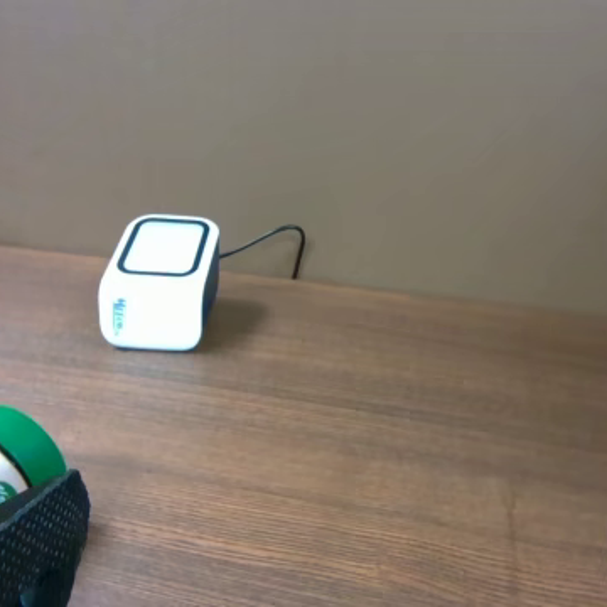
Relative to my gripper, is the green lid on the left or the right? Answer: left
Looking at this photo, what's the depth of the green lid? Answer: approx. 28.6 centimetres
